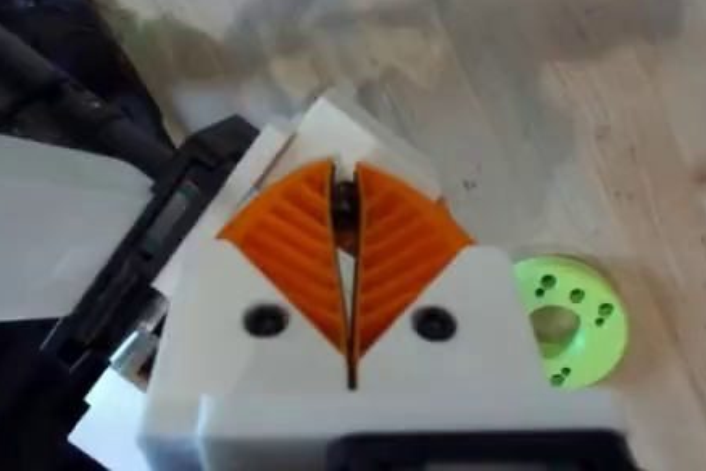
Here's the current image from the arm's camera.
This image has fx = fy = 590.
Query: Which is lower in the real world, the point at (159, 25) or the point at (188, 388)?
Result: The point at (159, 25)
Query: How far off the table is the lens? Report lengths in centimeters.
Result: ~37.1 cm
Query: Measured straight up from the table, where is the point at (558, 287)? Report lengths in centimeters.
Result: ~1.7 cm
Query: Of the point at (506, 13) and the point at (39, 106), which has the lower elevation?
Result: The point at (506, 13)
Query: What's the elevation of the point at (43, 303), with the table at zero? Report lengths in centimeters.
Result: ~22.2 cm
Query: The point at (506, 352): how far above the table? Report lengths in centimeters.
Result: ~28.8 cm
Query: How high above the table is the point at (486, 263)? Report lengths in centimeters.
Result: ~26.7 cm
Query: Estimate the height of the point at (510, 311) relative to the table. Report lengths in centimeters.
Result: ~27.9 cm
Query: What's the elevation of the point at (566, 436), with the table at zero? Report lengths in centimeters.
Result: ~30.5 cm
